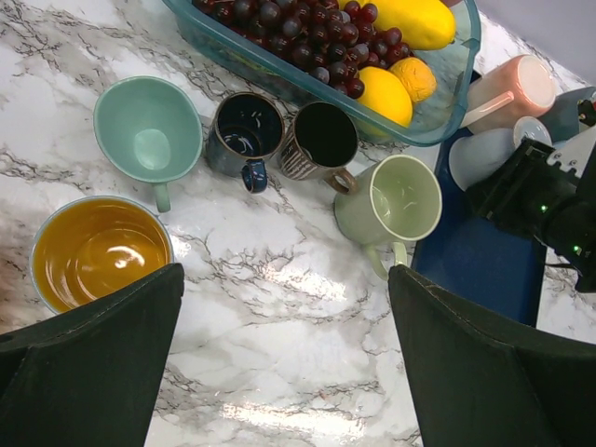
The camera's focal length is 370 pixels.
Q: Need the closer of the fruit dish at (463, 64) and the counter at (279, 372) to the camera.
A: the counter
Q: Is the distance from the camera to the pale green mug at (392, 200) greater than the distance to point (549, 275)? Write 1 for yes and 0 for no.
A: 0
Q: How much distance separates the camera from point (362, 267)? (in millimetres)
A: Maybe 433 millimetres.
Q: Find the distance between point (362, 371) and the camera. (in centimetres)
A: The camera is 41.3 centimetres from point (362, 371).
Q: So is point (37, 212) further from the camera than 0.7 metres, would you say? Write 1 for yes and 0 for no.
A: 0
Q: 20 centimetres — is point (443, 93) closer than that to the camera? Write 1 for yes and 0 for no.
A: 0
